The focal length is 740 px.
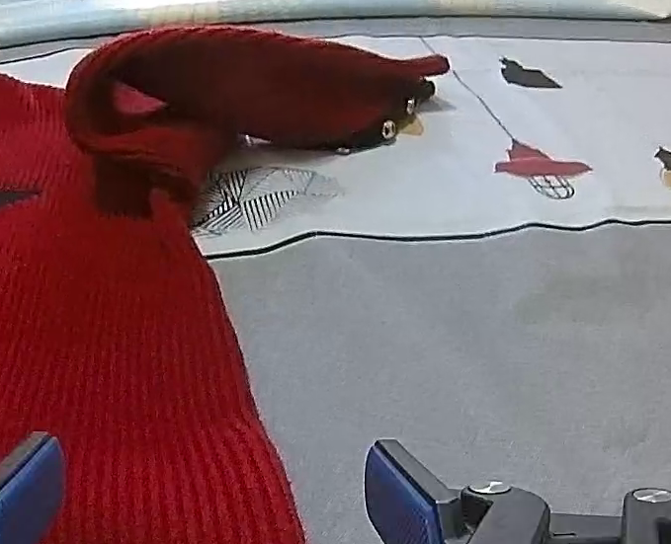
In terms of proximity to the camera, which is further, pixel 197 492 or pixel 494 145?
pixel 494 145

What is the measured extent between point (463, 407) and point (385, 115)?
0.259m

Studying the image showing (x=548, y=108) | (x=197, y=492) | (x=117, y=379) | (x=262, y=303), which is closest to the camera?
(x=197, y=492)

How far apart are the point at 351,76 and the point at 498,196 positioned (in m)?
0.124

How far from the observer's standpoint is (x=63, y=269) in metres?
0.368

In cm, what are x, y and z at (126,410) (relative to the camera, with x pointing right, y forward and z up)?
(-8.5, 29.4, -5.8)

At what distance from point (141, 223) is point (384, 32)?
14.70 inches

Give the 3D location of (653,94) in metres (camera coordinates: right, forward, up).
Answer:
(0.298, 0.626, 0.161)

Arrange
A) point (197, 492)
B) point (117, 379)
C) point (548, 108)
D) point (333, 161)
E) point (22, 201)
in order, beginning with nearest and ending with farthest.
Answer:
point (197, 492), point (117, 379), point (22, 201), point (333, 161), point (548, 108)

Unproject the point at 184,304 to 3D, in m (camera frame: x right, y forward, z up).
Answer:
(-0.073, 0.352, -0.016)

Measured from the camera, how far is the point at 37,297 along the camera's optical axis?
35.0 cm

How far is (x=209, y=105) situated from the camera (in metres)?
0.437

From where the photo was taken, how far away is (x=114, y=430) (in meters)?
0.282

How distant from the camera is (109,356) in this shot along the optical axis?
32.0 cm

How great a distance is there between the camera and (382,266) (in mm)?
394

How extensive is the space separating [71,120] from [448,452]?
0.265m

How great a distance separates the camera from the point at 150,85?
41.0cm

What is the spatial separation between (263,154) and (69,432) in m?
0.250

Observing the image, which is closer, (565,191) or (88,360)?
(88,360)

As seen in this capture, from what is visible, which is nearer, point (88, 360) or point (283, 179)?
point (88, 360)

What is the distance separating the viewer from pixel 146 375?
312mm

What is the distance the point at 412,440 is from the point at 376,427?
0.054ft

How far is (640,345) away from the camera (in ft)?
1.188
